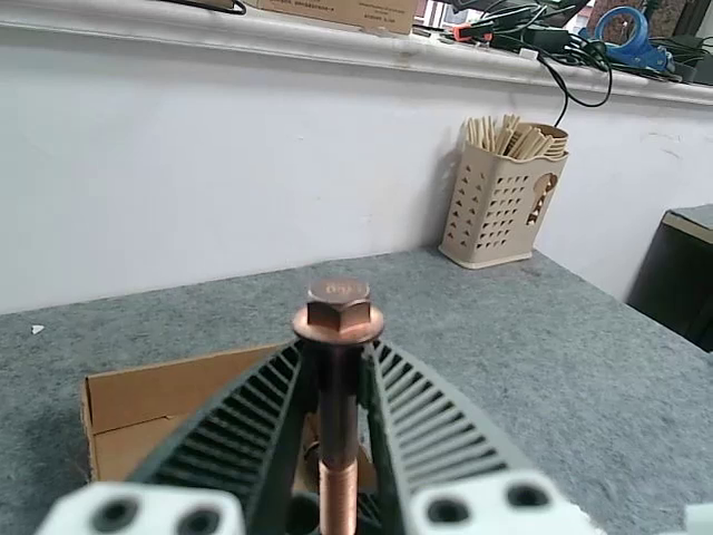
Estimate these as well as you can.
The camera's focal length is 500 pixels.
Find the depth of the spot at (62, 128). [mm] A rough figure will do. 404
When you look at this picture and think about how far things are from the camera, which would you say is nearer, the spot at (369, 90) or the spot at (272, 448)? spot at (272, 448)
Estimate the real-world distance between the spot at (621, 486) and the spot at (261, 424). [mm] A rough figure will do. 404
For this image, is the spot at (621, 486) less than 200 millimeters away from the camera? no
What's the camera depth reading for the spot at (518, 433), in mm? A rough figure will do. 430
